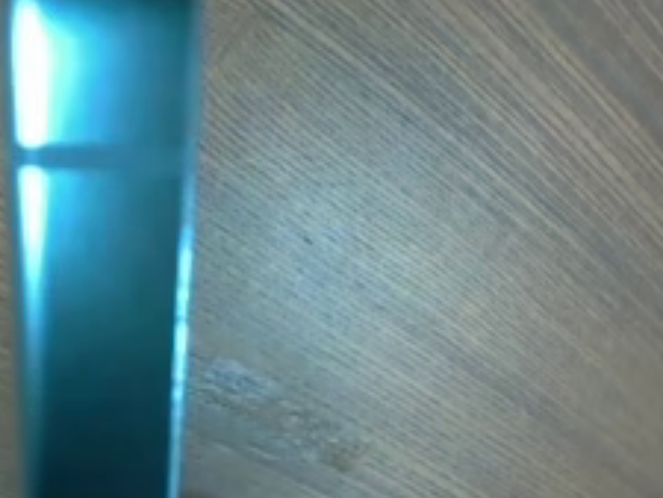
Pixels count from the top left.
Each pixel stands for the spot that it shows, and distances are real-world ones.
Q: distance point (552, 287) and point (269, 478)
Round it. Spell it out.
A: Thirteen centimetres
Q: distance point (652, 369) and point (608, 151)
Round it. Spell it out.
A: Twelve centimetres
Q: distance point (561, 272) and point (440, 290)
Round it. Spell it out.
A: Five centimetres
